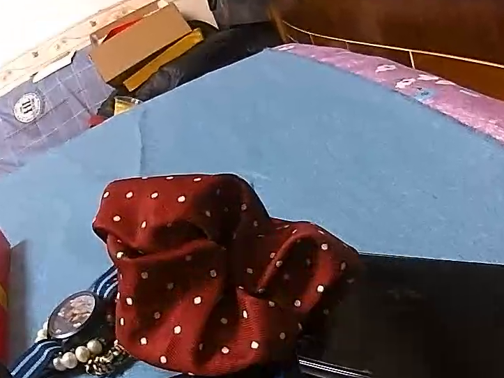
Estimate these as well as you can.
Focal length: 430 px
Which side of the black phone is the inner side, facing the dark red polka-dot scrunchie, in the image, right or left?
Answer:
Left
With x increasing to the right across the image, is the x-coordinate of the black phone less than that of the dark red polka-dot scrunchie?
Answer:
No
